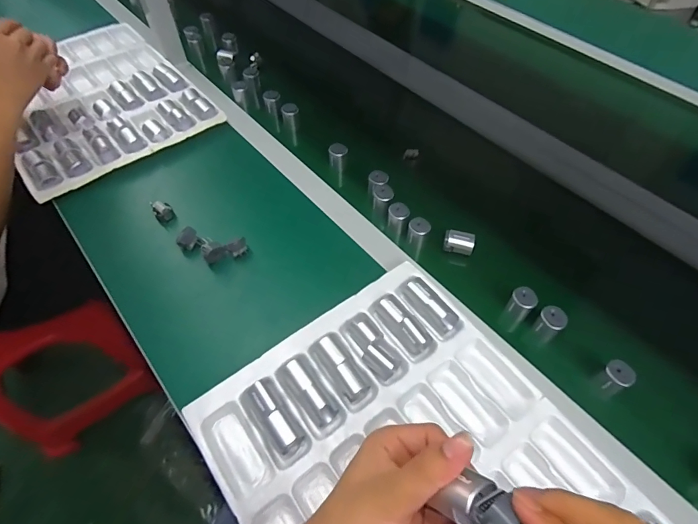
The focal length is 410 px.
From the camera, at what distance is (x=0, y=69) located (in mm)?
552

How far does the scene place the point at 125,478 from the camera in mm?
1076

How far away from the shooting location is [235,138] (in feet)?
2.213

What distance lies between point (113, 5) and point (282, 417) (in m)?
0.986

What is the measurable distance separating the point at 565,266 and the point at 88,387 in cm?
128.4

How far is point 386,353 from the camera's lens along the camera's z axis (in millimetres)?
452

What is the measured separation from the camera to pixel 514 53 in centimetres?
201.0

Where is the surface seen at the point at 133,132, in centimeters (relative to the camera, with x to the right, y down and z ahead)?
(-35.0, -21.2, 66.6)

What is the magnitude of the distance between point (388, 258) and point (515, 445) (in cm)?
26.5

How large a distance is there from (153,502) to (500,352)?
3.345ft

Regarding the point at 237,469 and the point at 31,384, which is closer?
the point at 237,469

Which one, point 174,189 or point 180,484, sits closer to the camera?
point 174,189

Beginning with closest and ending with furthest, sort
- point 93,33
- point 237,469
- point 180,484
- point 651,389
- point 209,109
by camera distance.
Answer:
point 237,469, point 651,389, point 209,109, point 93,33, point 180,484

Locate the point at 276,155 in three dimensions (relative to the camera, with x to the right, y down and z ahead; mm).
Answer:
(-116, -173, 657)

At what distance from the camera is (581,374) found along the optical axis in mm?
492

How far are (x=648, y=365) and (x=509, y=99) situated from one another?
1.940 meters

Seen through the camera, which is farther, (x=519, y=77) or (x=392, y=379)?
(x=519, y=77)

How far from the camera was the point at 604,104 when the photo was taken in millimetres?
1913

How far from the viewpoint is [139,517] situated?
105.1 cm

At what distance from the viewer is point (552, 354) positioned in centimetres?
49.7

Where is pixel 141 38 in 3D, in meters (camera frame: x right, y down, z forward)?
(-0.432, -0.466, 0.847)

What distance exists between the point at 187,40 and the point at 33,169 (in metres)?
0.411

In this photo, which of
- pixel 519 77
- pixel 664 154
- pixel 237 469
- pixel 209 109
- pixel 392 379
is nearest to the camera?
pixel 237 469
